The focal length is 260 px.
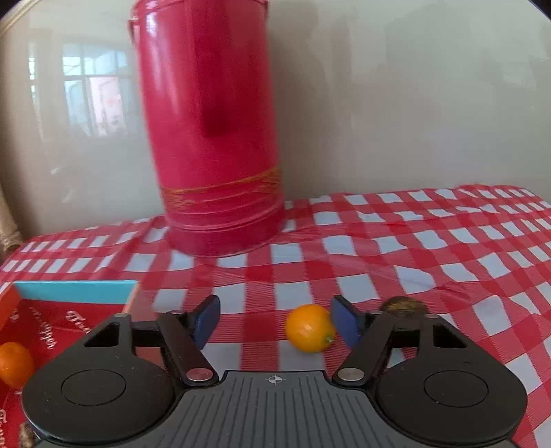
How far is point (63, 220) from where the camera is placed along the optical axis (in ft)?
1.296

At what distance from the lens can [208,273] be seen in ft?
0.794

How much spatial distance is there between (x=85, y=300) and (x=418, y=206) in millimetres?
402

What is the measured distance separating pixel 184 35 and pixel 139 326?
0.212 metres

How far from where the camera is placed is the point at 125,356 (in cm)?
6.2

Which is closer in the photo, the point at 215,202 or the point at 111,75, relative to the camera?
the point at 215,202

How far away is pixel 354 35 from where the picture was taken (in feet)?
0.893

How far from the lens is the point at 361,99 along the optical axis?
1.062 feet

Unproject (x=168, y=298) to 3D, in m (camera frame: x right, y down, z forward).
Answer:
(-0.096, 0.055, 0.216)

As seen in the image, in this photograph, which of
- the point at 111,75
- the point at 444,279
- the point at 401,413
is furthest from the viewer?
the point at 111,75

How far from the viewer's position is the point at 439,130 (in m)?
0.341

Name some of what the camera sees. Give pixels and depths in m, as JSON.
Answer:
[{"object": "tall red thermos", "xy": [210, 131], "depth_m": 0.203}, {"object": "small orange fruit", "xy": [309, 327], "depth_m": 0.149}, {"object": "red checked tablecloth", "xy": [430, 248], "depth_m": 0.239}, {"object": "dark brown fruit", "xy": [404, 306], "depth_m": 0.154}, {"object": "red box", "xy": [62, 321], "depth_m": 0.167}]

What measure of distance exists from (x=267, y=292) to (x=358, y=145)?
10.71 inches

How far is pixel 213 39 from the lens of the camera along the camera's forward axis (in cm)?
16.0

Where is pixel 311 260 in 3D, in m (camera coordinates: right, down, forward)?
(0.036, 0.022, 0.246)

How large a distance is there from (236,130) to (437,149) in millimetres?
353

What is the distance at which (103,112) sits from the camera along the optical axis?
1.015 ft

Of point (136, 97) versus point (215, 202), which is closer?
point (215, 202)
